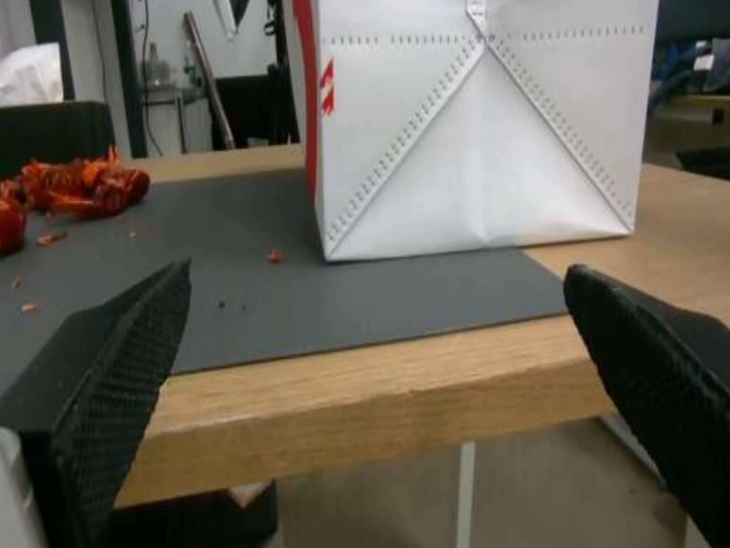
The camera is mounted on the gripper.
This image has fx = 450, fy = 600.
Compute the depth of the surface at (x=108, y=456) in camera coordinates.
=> about 0.080 meters
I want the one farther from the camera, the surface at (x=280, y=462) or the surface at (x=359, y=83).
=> the surface at (x=359, y=83)
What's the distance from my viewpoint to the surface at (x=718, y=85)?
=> about 1.055 meters
